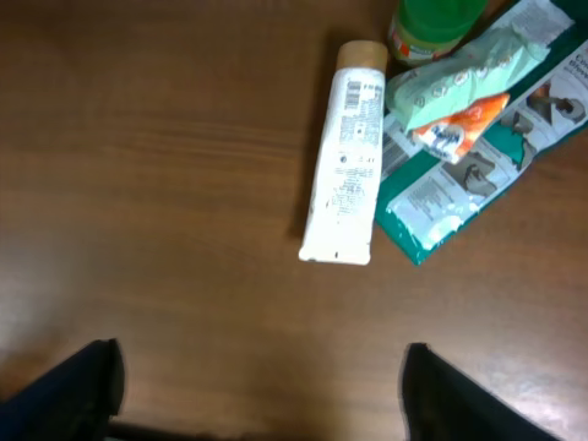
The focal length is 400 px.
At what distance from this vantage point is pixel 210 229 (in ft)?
1.43

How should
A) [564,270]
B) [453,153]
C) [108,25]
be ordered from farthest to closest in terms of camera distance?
[108,25], [564,270], [453,153]

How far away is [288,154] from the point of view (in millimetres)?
430

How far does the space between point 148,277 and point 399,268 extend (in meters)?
0.27

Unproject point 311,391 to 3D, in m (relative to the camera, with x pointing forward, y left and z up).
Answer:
(0.429, -0.018, -0.183)

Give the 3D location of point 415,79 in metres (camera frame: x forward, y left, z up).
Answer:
(0.386, -0.113, 0.133)

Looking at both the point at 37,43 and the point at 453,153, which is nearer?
the point at 453,153

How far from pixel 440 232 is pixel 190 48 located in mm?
332

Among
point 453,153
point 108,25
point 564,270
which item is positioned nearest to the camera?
point 453,153

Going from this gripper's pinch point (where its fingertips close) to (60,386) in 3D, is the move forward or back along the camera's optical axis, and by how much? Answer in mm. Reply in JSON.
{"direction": "back", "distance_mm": 27}

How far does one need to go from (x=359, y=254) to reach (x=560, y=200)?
202 millimetres

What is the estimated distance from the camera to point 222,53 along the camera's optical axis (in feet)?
1.43

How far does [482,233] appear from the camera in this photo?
0.42 m

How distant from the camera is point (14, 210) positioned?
0.45 metres

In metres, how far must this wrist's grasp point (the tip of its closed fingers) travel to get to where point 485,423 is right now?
0.05

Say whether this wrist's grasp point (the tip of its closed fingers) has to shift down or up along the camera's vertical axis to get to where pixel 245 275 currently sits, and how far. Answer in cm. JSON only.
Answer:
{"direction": "down", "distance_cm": 2.5}

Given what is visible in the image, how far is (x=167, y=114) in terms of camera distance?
0.44 metres

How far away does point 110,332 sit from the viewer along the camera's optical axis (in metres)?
0.44

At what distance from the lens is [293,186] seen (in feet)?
1.41

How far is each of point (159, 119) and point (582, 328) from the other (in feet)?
1.59

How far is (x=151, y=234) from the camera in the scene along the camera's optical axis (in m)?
0.44

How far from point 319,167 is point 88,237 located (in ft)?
0.91

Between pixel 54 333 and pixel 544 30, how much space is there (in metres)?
0.62

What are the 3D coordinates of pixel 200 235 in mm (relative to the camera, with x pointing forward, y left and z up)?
(435, 105, -17)

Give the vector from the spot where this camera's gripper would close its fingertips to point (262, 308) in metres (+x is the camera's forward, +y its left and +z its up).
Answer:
(0.337, 0.024, -0.061)

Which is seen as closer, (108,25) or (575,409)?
(575,409)

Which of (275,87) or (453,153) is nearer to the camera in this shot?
(453,153)
